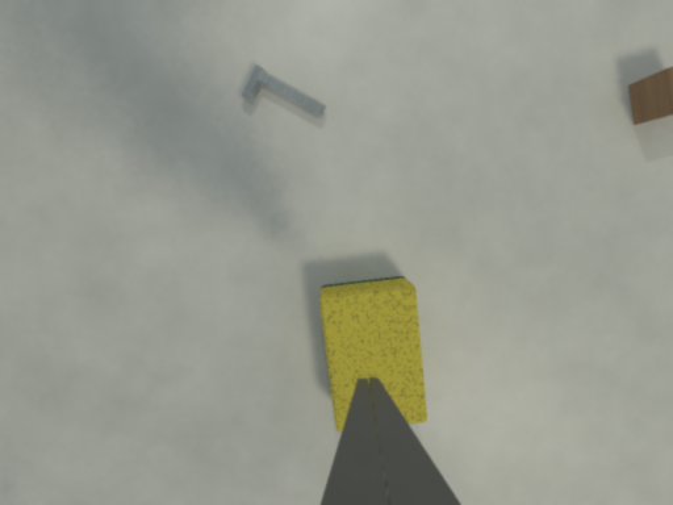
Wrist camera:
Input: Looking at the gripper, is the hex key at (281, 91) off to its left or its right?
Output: It's left for the hex key at (281, 91).
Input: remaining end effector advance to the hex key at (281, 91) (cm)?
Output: Approximately 8.7 cm.
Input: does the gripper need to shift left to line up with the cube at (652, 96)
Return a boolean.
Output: False
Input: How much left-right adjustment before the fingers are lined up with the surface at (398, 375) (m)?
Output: 0.026 m right, approximately.
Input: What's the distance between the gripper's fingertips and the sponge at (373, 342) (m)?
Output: About 0.061 m straight-line.
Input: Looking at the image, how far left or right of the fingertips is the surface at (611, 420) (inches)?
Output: For the surface at (611, 420): 7.6 in right.
